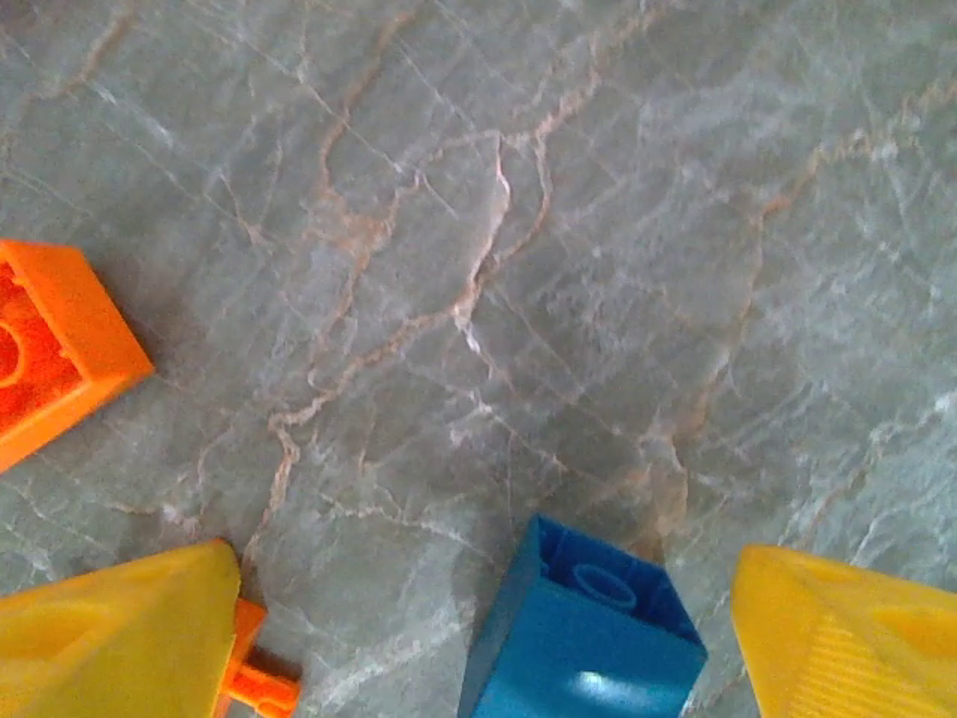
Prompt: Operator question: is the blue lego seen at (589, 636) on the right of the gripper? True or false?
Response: True.

